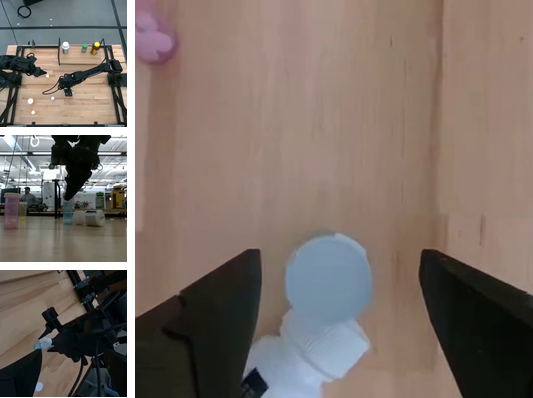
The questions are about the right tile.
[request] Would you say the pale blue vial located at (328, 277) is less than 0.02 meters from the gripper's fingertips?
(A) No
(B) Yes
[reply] B
